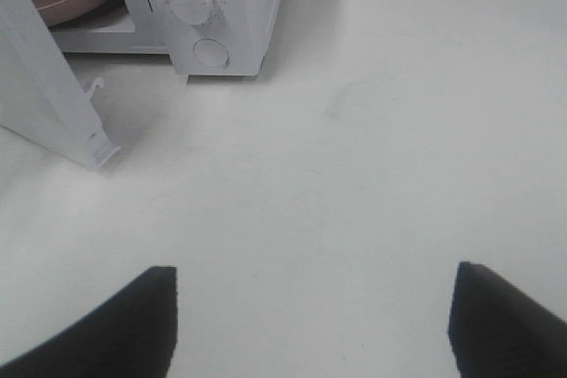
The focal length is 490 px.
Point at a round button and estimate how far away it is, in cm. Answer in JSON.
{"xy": [210, 51], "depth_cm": 50.8}
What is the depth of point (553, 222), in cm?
40.4
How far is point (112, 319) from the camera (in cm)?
8.9
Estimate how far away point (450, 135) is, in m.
0.47
